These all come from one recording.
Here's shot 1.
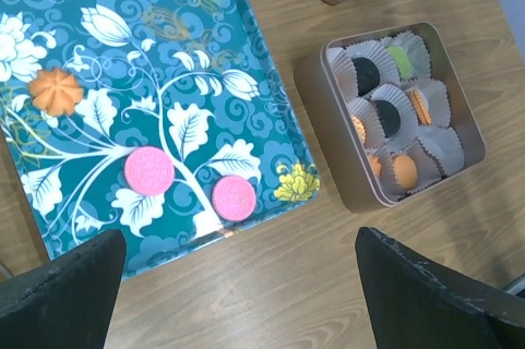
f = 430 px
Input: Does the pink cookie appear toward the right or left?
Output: left
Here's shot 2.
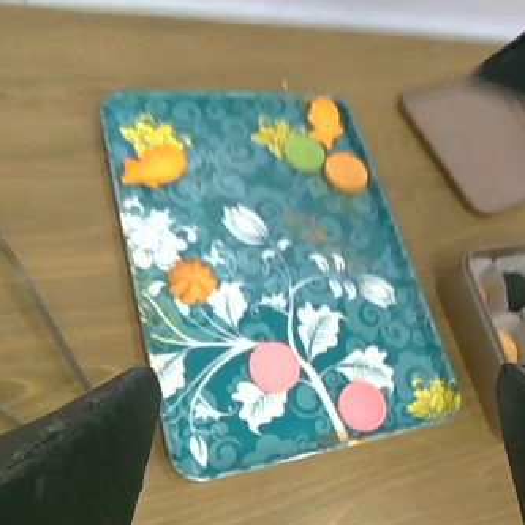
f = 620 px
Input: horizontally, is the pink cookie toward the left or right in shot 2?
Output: right
